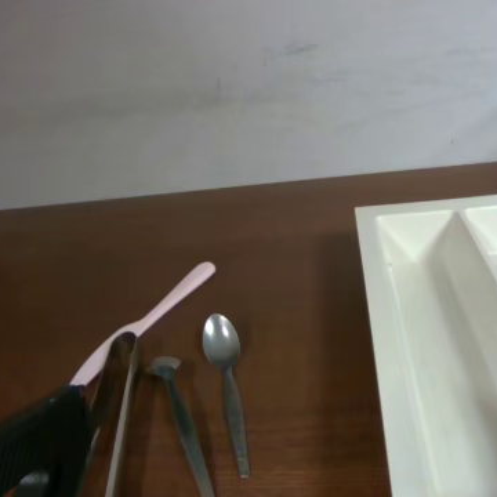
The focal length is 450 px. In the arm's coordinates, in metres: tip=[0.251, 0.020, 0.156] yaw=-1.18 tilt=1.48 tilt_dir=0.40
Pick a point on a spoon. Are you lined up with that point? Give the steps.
Spoon: pixel (218, 332)
Where the gripper would land if lowered vertically: below the image
Error right in the image ≈ -0.082 m
Error up in the image ≈ 0.187 m
Image right, in the arm's axes = (cos(yaw), sin(yaw)) = (cos(-1.18), sin(-1.18)) = (0.381, -0.925)
Image up, in the arm's axes = (-sin(yaw), cos(yaw)) = (0.925, 0.381)
Move = error right × image right + error up × image up = -0.082 × (0.381, -0.925) + 0.187 × (0.925, 0.381) = (0.142, 0.147) m
Goal = tip + move = (0.251, 0.020) + (0.142, 0.147) = (0.393, 0.167) m
Distance to move = √(0.142² + 0.147²) = 0.204 m
Lined up (within 0.02 m)? 0.204 ≥ 0.02, so no
